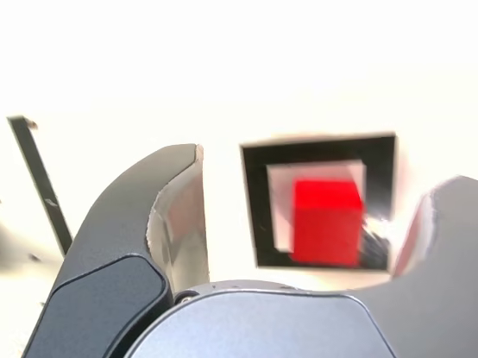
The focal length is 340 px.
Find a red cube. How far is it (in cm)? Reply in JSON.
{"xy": [327, 206], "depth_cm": 19.8}
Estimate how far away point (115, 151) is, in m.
0.26
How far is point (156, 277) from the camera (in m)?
0.07
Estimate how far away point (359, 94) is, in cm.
20.1
